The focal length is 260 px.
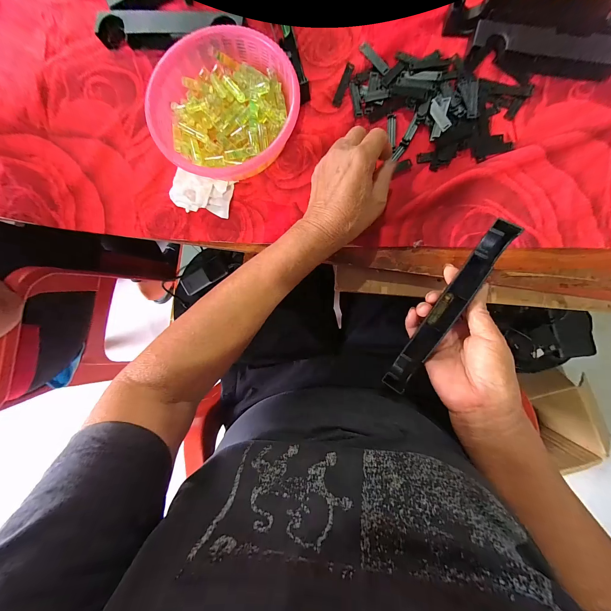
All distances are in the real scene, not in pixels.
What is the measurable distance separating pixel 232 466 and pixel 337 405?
0.121 metres

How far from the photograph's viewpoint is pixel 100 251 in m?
0.649

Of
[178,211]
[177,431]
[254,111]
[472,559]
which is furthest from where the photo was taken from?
[178,211]

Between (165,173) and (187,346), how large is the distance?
0.262m

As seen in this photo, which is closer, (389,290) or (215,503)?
(215,503)

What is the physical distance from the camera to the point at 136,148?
0.353m

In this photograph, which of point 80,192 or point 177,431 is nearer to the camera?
point 177,431

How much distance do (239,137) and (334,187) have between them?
15.0 centimetres

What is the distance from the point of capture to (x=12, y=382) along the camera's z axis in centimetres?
39.7

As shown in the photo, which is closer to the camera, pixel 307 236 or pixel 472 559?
pixel 472 559

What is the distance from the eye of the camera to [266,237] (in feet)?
1.097

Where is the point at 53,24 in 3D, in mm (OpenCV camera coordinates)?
(-348, -388, 357)

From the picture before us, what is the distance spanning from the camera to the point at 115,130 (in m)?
0.351

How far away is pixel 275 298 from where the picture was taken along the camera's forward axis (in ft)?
0.861

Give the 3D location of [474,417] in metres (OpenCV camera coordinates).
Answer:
(0.156, 0.104, 0.239)

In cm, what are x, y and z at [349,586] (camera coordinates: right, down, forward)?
(2.2, 14.0, 12.8)

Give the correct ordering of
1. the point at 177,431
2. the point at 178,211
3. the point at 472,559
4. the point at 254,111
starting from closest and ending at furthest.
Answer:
1. the point at 472,559
2. the point at 177,431
3. the point at 254,111
4. the point at 178,211

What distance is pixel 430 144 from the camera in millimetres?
313

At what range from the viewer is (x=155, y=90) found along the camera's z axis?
0.301 meters

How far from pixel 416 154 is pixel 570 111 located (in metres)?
0.170

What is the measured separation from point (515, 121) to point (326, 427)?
1.345ft

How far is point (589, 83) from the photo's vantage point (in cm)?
29.3

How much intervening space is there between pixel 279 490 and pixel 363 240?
0.891ft
